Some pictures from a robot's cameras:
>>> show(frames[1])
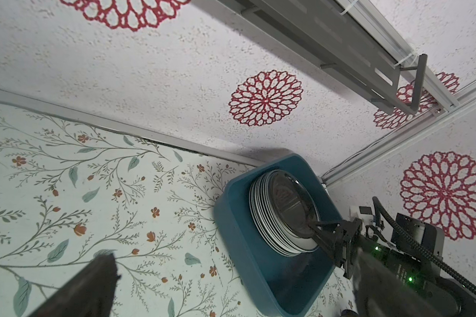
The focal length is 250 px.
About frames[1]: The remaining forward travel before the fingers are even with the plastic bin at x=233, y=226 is 27 cm.
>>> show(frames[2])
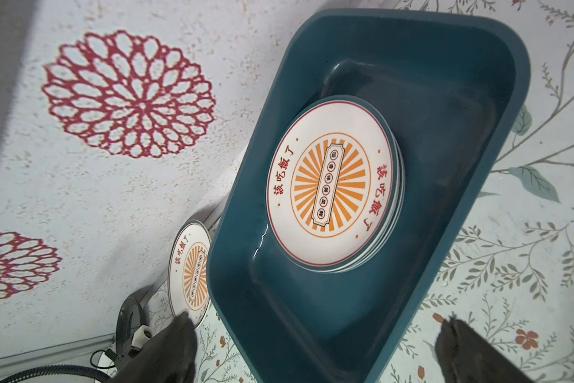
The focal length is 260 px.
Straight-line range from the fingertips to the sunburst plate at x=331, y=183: 20 cm.
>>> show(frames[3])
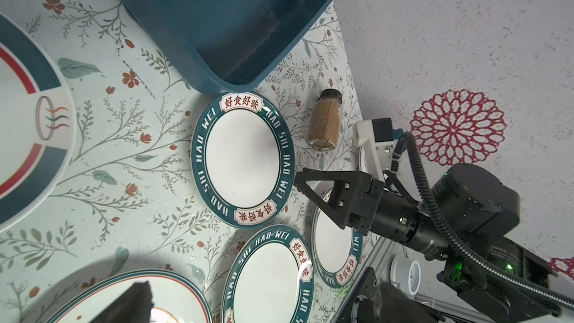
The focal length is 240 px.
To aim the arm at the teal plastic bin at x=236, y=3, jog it 3 cm left and 12 cm up.
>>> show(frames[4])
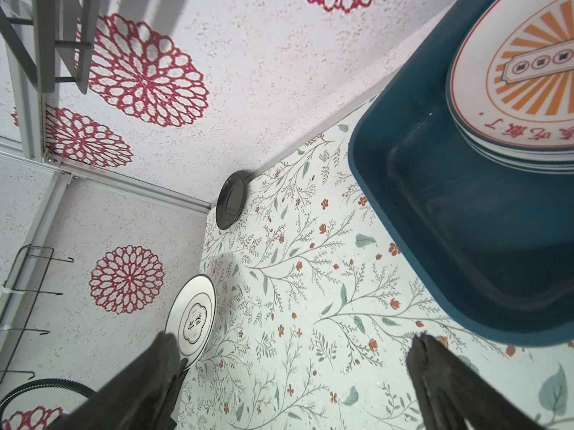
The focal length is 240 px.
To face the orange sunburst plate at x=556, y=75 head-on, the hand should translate 21 cm right and 9 cm up.
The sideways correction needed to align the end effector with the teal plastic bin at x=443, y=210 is 16 cm right.
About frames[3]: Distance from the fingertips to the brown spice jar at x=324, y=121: 37 cm.
